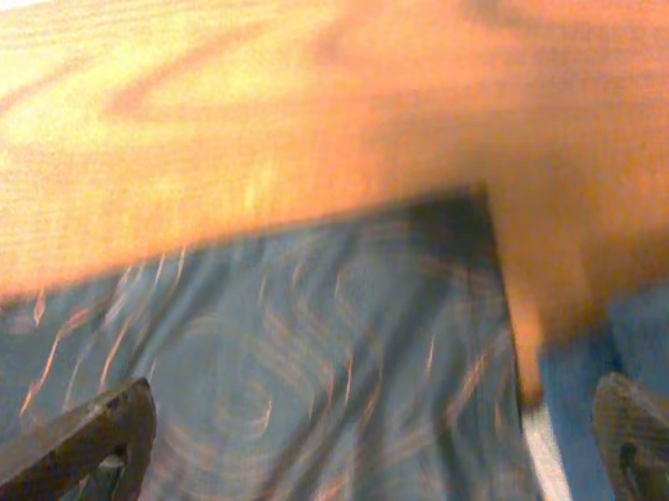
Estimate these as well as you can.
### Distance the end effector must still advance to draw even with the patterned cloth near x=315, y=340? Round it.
Roughly 5 inches.

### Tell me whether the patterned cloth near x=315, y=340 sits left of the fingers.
Yes.

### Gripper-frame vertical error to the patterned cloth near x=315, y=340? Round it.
Down 3 inches.

